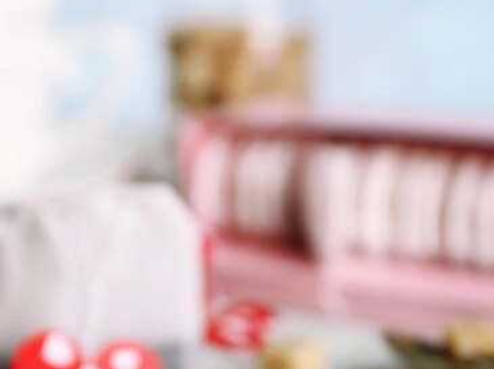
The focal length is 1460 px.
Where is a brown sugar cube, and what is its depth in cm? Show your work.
Location: (293, 362)
Endpoints: (259, 368), (324, 360)
Apparent span = √((324 − 259)² + (368 − 360)²) = 65 px
Real span ≈ 1.9 cm
Distance = focal length × real span ÷ apparent span = 1460 × 1.9 ÷ 65 = 42.7 cm
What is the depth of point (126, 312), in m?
0.402
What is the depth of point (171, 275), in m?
0.403
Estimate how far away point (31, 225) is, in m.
0.390
